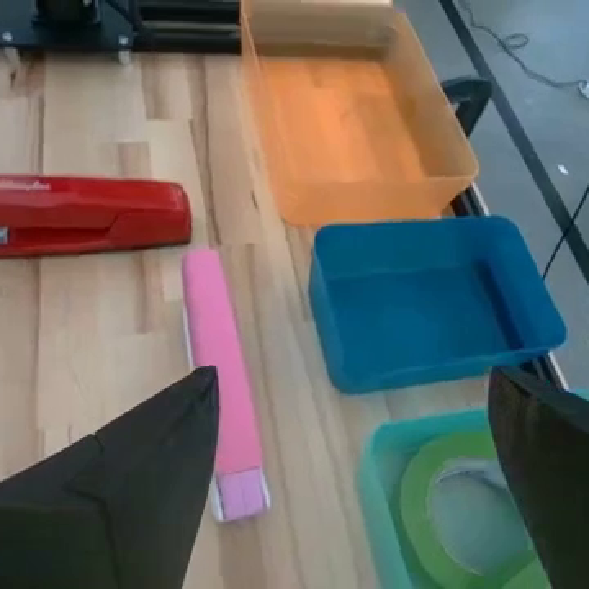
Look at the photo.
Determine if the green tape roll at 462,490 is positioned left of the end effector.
No.
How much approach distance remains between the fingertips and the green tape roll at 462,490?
Roughly 22.6 centimetres.
